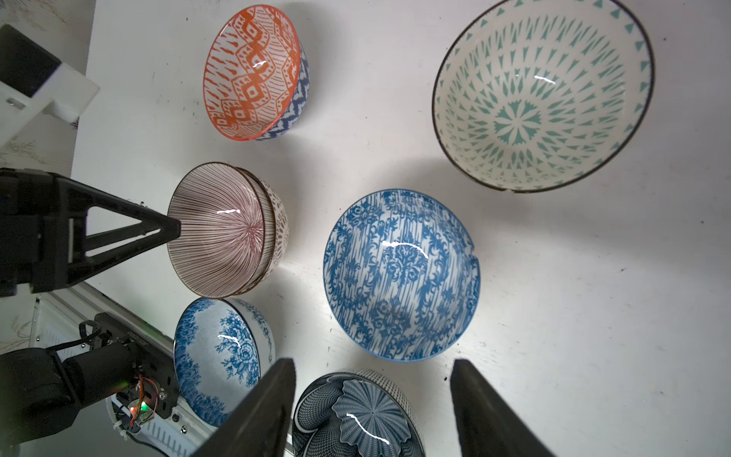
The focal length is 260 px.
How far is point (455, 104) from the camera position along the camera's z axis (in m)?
0.195

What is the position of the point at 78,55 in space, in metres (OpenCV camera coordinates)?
(-0.530, -0.293, 0.469)

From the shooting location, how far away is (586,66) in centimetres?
16.9

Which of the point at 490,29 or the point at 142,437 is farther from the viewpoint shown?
the point at 142,437

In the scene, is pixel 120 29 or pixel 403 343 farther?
pixel 120 29

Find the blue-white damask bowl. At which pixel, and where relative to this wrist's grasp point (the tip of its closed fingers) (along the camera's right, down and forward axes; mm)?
(399, 272), offset (29, -12, 138)

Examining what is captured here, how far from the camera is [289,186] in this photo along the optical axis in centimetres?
28.9

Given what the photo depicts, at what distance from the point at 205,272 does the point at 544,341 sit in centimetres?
30.4

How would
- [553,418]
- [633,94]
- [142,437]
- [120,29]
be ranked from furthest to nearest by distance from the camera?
[120,29] → [142,437] → [553,418] → [633,94]

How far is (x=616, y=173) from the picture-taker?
0.188 meters

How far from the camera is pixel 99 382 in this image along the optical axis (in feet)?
1.063

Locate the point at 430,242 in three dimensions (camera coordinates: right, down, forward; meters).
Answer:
(0.054, 0.012, 0.219)

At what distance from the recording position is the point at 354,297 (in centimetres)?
22.2

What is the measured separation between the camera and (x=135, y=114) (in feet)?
1.281

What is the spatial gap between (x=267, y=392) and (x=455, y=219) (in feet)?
0.458

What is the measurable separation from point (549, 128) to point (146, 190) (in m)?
0.502

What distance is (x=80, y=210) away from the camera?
17.6 cm

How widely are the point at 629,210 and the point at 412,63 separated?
0.677 feet
